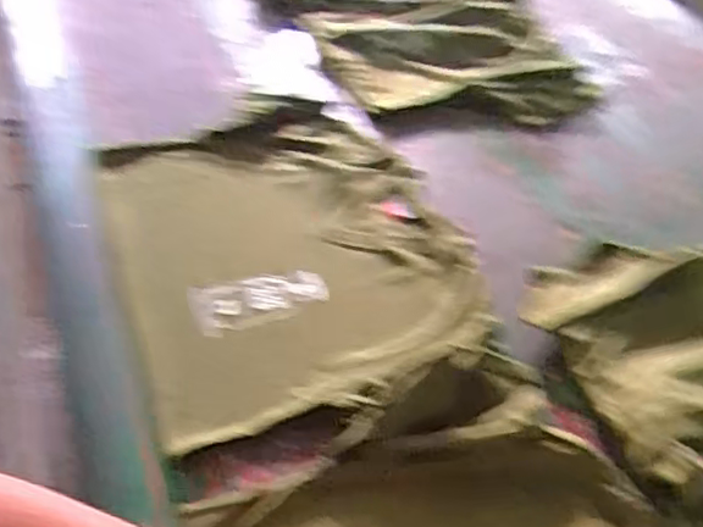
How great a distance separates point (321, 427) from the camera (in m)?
0.68

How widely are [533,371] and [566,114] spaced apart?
486 millimetres

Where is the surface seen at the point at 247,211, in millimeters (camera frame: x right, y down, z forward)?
(-124, -62, 915)

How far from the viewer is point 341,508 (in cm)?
62.8

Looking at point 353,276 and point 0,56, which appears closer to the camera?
point 353,276

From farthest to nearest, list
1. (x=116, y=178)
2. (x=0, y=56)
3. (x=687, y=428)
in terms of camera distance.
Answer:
(x=0, y=56)
(x=116, y=178)
(x=687, y=428)

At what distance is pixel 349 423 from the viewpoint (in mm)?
673

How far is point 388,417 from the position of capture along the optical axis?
667 mm

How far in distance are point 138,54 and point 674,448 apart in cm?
113.2

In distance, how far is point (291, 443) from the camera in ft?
2.18

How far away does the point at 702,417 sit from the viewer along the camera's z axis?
2.099ft

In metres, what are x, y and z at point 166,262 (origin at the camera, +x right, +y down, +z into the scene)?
(-0.200, -0.001, 0.839)

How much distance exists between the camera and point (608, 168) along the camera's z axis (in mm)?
977

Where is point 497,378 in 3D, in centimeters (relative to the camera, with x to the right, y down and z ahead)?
(13.5, 10.7, 70.0)

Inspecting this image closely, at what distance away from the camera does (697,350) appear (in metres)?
0.71

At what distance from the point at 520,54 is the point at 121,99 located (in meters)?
0.59

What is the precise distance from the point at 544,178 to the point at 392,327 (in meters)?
0.34

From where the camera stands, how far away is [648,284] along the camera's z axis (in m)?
0.78

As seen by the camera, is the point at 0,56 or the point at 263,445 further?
the point at 0,56

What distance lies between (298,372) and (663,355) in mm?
350

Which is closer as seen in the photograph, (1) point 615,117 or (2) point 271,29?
(1) point 615,117

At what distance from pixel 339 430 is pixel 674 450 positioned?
0.926 ft

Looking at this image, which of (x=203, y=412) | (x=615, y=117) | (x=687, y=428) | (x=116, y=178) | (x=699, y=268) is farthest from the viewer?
(x=615, y=117)
